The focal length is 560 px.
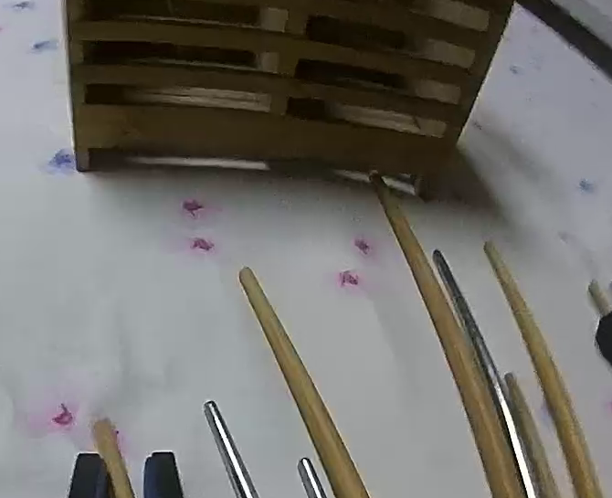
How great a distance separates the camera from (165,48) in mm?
165

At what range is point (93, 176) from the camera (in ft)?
0.597

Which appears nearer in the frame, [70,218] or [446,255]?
[70,218]

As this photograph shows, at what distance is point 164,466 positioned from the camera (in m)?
0.110

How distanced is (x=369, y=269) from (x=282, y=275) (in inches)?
1.23

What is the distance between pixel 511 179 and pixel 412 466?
16.6 cm

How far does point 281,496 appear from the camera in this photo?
0.123 meters

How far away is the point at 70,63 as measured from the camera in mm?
158

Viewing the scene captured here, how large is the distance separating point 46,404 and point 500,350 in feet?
0.460

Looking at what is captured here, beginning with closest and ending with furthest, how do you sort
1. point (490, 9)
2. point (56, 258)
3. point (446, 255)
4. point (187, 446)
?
point (187, 446)
point (56, 258)
point (490, 9)
point (446, 255)

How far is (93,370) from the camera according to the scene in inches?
5.14

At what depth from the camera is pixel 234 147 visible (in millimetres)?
196

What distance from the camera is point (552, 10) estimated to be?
1.833 ft

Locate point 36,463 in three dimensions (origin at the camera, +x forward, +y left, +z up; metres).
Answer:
(0.109, 0.059, -0.048)

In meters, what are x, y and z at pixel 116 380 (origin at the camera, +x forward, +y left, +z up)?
(0.131, 0.046, -0.032)

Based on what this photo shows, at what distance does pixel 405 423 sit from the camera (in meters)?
0.147

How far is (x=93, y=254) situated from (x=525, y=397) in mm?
142

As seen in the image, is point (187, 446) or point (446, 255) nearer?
point (187, 446)

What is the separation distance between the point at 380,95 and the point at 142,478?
0.472 ft

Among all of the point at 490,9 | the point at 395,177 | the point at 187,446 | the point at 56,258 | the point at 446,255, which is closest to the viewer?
the point at 187,446

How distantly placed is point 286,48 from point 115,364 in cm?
10.9

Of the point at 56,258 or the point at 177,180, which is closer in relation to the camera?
the point at 56,258

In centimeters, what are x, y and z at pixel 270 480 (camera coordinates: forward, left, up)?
(12.5, 0.6, -5.4)
